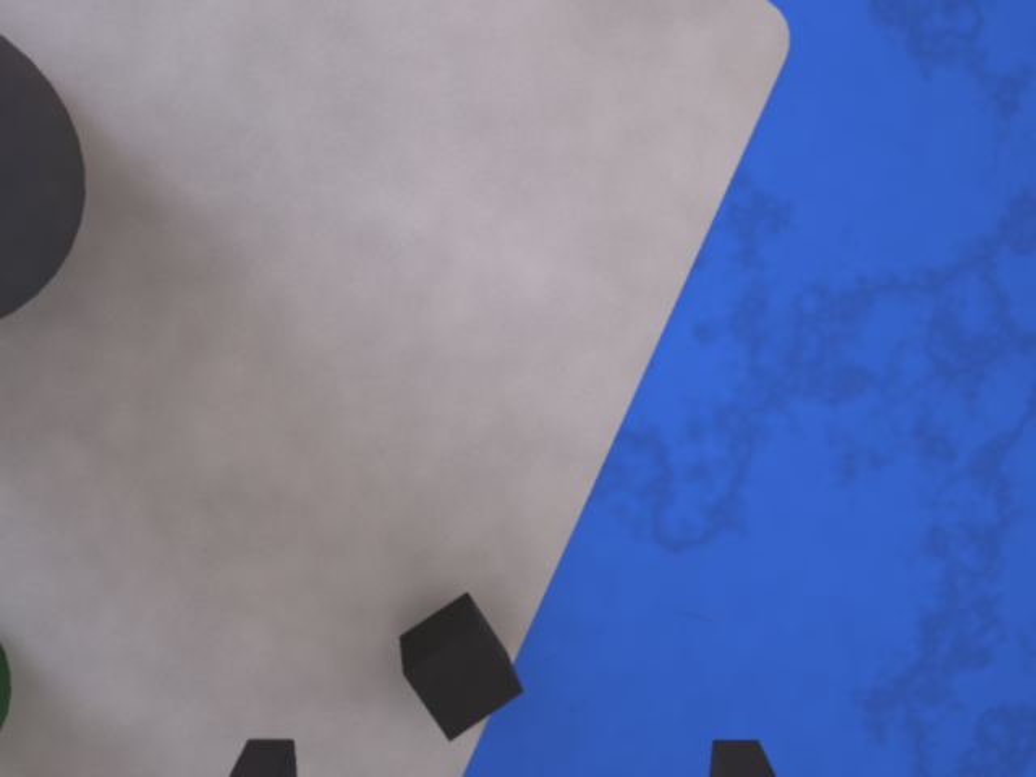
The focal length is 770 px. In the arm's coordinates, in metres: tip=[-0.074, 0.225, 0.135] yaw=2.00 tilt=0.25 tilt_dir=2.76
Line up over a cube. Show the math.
Cube: at (458, 666)
Spot straight below the gripper: (474, 675)
Gap right in the image ≈ -0.005 m
Gap up in the image ≈ 0.002 m
Image right, in the arm's axes = (cos(yaw), sin(yaw)) = (cos(2.00), sin(2.00)) = (-0.416, 0.909)
Image up, in the arm's axes = (-sin(yaw), cos(yaw)) = (-0.909, -0.416)
Move = gap right × image right + gap up × image up = -0.005 × (-0.416, 0.909) + 0.002 × (-0.909, -0.416) = (0.000, -0.005) m
Goal = tip + move = (-0.074, 0.225) + (0.000, -0.005) = (-0.074, 0.220) m
Length of the move = √(0.000² + (-0.005)²) = 0.005 m
Lined up already (within 0.02 m)? 0.005 < 0.02, so yes
